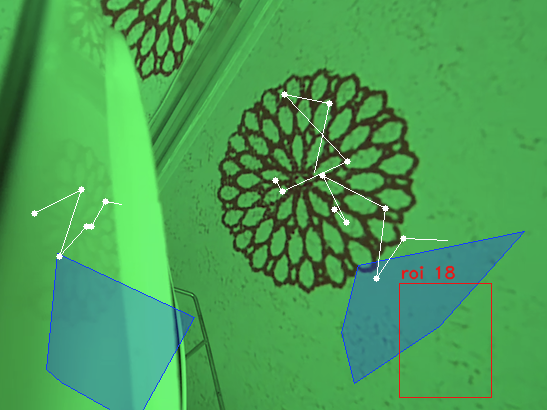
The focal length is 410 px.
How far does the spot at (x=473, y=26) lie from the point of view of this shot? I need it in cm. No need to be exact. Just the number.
38
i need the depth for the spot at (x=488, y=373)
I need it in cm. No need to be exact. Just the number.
36
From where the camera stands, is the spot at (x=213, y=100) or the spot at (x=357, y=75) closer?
spot at (x=357, y=75)
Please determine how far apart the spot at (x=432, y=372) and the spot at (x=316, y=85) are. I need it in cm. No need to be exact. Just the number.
26
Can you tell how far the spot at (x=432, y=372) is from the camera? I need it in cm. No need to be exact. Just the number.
38
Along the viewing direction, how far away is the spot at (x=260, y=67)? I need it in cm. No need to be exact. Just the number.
48
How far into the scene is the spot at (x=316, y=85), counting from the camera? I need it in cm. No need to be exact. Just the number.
44
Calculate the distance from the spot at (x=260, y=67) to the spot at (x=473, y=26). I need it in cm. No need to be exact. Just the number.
19
